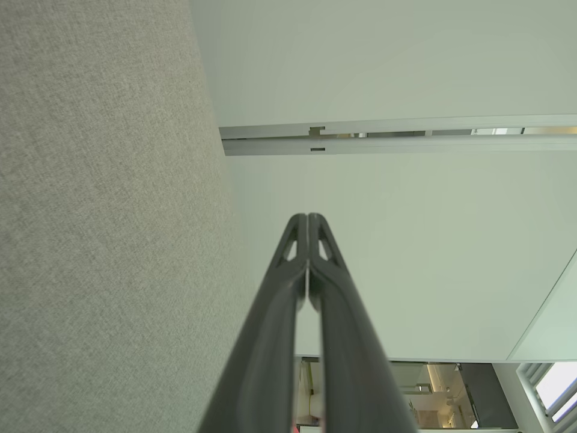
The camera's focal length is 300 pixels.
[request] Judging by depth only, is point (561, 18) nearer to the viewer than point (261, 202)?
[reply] yes
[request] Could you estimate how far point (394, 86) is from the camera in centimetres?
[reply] 59.6
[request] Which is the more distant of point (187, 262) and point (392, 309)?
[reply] point (392, 309)
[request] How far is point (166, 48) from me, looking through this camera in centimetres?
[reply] 25.9
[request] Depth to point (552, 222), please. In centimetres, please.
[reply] 72.9
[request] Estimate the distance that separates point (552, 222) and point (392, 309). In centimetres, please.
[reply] 52.3
